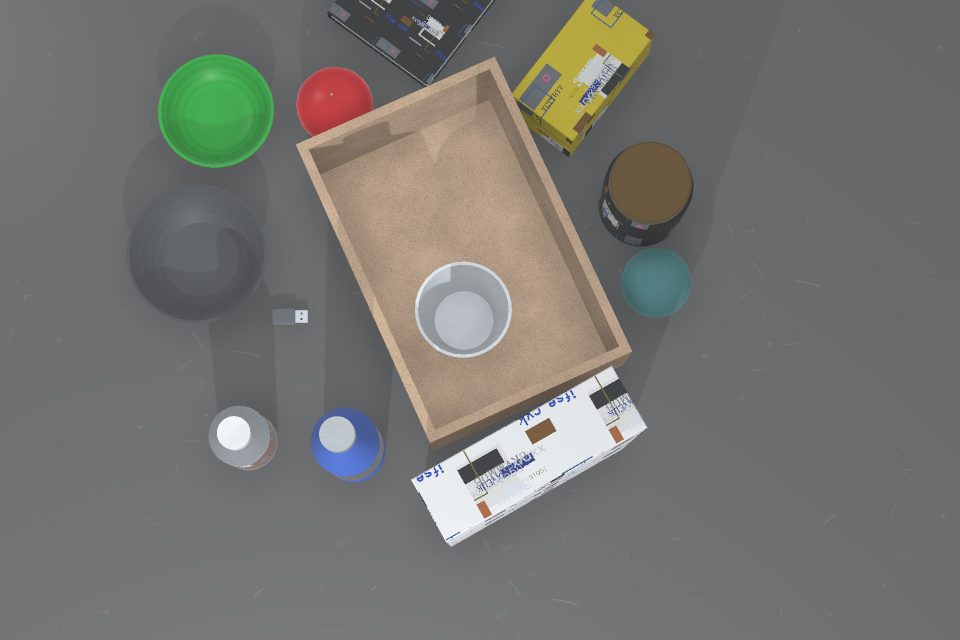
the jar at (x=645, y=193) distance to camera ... 1.79 m
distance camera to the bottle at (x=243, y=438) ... 1.76 m
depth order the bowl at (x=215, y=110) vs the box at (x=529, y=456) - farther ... The bowl
